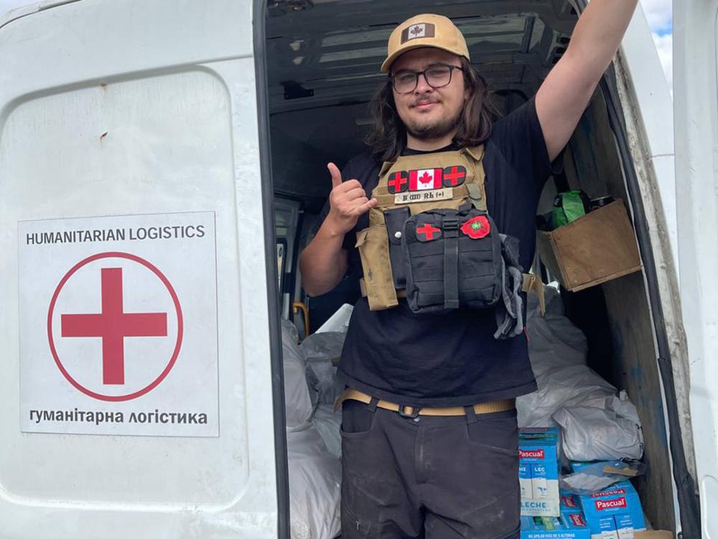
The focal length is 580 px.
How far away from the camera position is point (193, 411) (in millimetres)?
1191

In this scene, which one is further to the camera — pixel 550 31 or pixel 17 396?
pixel 550 31

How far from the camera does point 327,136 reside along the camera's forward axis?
317 centimetres

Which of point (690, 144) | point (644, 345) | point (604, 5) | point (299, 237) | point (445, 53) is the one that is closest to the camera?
point (690, 144)

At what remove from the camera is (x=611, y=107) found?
1357mm

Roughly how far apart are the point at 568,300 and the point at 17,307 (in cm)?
240

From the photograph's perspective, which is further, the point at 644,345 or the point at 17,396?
the point at 644,345

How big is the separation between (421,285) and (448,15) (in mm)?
1208

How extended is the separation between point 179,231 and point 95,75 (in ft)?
1.36

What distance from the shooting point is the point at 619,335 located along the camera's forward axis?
2244 mm

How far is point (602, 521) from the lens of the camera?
78.7 inches

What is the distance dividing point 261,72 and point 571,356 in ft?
6.36

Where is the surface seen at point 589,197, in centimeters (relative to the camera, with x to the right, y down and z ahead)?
(90, -28, 227)

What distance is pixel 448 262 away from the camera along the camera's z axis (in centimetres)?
134

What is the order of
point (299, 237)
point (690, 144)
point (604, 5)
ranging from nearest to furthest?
point (690, 144), point (604, 5), point (299, 237)

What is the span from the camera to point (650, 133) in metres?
1.27

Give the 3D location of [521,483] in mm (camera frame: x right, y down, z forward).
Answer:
(580, 762, 2070)

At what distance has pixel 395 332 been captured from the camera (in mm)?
1553

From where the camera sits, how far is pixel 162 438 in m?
1.21

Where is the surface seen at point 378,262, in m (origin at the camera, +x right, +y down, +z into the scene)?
(0.05, -0.02, 1.51)

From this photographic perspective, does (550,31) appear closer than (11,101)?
No

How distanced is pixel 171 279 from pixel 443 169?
74 centimetres

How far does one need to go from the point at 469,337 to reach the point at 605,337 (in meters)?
1.22
